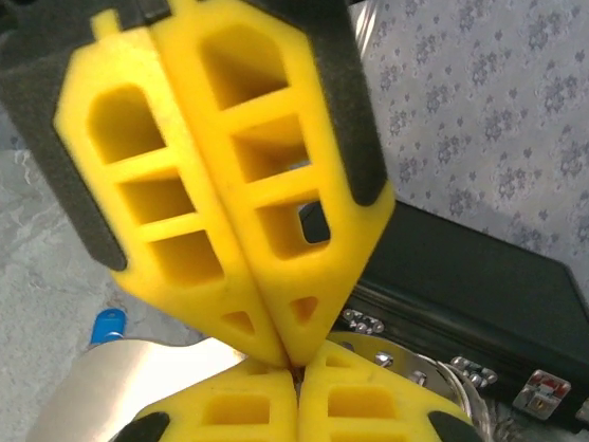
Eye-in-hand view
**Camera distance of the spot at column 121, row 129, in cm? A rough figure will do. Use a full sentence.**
The distance between the lens and the spot at column 121, row 129 is 6 cm.

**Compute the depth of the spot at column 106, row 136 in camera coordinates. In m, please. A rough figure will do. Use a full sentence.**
The camera sees the spot at column 106, row 136 at a depth of 0.06 m.

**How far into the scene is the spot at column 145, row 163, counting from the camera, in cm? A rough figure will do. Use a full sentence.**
The estimated depth of the spot at column 145, row 163 from the camera is 6 cm.

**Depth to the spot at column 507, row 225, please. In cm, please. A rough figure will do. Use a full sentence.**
The camera is separated from the spot at column 507, row 225 by 59 cm.

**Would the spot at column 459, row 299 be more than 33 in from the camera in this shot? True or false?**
false

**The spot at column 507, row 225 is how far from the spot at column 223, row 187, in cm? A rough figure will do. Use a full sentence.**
The distance separating the spot at column 223, row 187 and the spot at column 507, row 225 is roughly 62 cm.

